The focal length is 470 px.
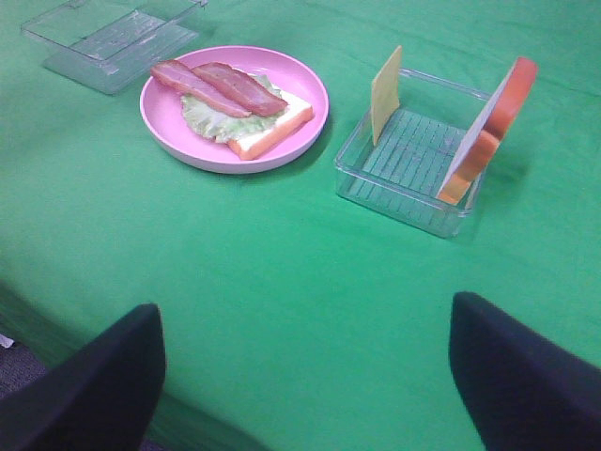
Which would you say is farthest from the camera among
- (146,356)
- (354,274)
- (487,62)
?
(487,62)

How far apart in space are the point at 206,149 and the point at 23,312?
224mm

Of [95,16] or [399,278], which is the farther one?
[95,16]

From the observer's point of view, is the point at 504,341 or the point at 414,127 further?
the point at 414,127

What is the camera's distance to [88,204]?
17.58 inches

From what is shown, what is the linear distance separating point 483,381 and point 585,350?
1.143 ft

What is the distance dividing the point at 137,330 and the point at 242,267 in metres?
0.312

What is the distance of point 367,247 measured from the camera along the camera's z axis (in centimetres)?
43.5

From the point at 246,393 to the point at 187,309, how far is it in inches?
3.31

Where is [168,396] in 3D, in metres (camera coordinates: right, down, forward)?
(-0.098, 0.140, 0.352)

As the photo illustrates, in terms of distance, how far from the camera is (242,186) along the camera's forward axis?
1.557 feet

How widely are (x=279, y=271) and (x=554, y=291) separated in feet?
0.800

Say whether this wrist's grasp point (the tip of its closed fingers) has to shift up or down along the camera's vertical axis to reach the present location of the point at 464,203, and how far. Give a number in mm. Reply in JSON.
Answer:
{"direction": "up", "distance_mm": 36}

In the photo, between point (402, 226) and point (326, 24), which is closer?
point (402, 226)

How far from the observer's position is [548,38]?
0.715 metres

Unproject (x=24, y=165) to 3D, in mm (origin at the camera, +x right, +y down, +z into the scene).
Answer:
(-275, -42, 473)

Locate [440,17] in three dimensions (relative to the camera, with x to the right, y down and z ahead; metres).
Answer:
(0.218, -0.296, 0.734)

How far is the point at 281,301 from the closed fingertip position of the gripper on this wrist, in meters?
0.277

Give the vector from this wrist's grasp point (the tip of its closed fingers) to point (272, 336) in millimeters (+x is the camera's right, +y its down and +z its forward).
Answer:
(-22, 71, 252)

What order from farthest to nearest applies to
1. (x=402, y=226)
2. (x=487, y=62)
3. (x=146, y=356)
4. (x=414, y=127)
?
(x=487, y=62)
(x=414, y=127)
(x=402, y=226)
(x=146, y=356)

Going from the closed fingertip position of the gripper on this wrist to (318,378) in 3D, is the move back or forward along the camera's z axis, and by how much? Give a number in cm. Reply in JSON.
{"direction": "forward", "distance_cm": 23.3}

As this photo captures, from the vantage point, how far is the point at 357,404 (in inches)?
13.50

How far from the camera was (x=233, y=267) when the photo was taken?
0.411 meters

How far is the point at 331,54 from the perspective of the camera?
64.3 cm

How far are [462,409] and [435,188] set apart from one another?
0.222 m

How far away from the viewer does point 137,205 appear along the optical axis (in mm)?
450

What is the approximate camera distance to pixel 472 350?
107mm
